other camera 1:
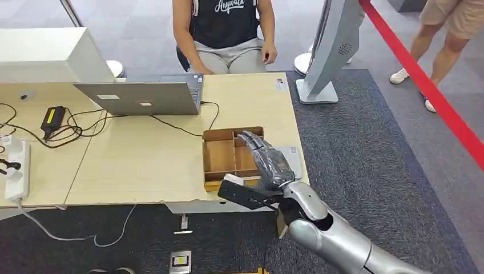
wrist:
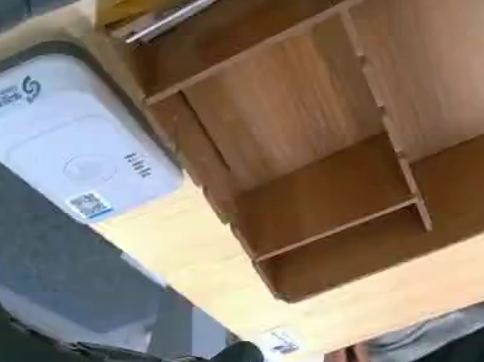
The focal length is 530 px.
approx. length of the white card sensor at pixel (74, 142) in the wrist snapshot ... 12.2 centimetres
